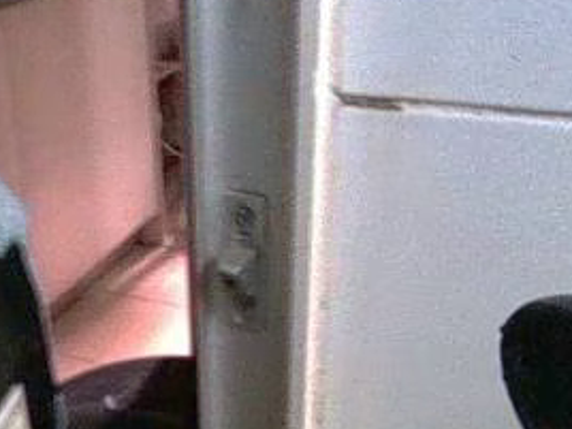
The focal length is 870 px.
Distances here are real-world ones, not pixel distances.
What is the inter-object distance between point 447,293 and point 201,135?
0.110 metres

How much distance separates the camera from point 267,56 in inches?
12.33

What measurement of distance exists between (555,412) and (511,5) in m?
0.218

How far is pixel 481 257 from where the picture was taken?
329 millimetres

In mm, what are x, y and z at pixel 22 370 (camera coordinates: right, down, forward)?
(-83, 50, 266)

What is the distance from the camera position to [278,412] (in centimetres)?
37.5

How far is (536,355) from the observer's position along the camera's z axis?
0.331 feet

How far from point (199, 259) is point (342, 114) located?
0.084 m

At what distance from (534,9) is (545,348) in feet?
0.699

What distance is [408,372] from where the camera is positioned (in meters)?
0.356

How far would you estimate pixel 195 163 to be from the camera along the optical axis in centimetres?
33.8

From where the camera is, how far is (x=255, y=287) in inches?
13.74

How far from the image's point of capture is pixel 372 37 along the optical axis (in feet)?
1.001

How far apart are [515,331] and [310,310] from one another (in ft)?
0.806

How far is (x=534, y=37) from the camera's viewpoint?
0.964 feet

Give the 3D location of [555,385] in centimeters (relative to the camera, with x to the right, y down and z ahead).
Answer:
(2.8, 1.8, 9.7)

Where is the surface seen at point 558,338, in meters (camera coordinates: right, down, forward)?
(0.029, 0.013, 0.096)

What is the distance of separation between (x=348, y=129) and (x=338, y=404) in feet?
0.402
